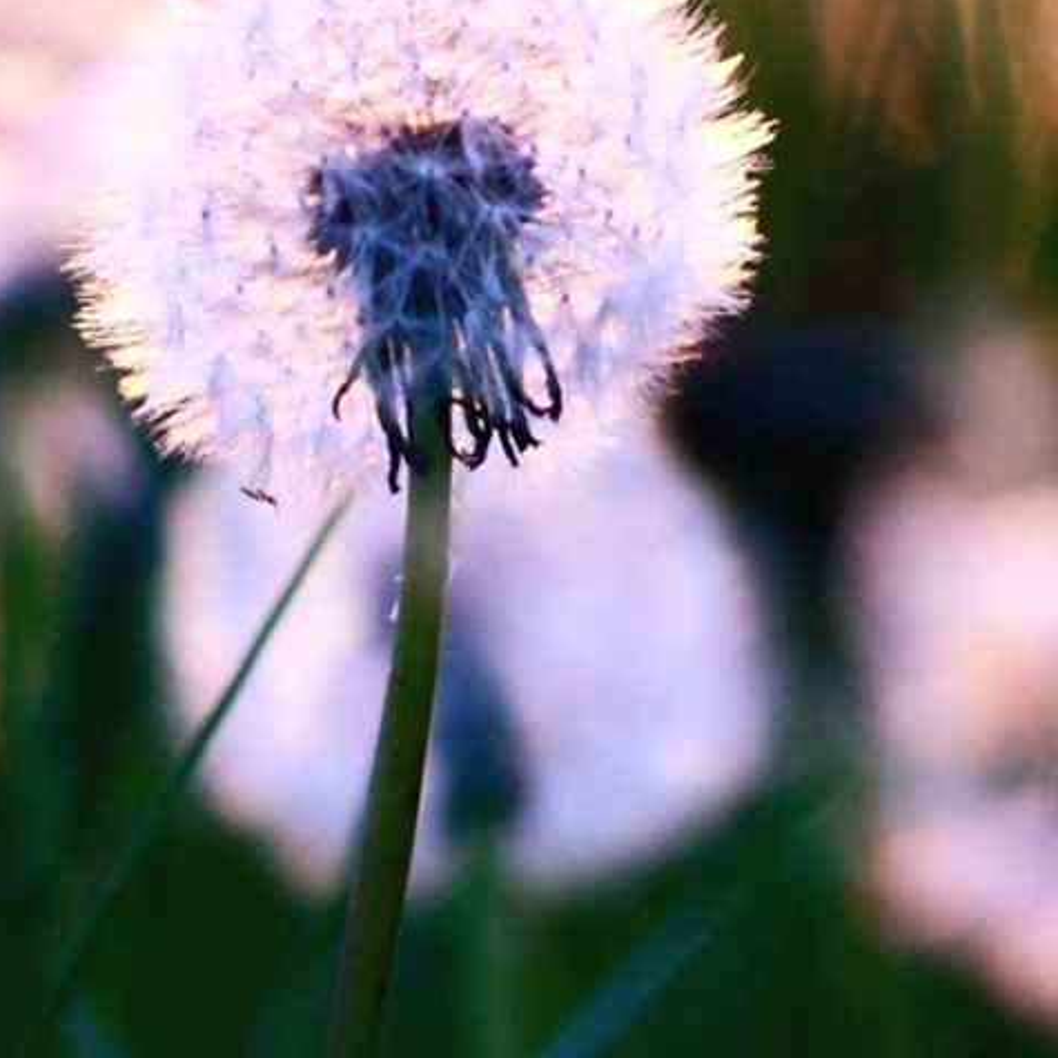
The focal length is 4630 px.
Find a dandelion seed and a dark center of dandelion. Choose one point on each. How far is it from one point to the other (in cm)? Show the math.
Dandelion seed: at (415, 188), depth ≈ 29.3 cm
Dark center of dandelion: at (439, 288), depth ≈ 28.9 cm
Gap across the image ≈ 0.6 cm
Depth gap = 29.3 - 28.9 = 0.4 cm
Distance = √(gap across the image² + depth gap²) = √(0.6² + 0.4²) = 0.7 cm
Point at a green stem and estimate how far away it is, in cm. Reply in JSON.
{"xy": [359, 992], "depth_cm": 25.8}
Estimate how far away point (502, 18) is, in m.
0.30
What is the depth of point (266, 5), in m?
0.30
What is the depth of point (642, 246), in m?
0.30
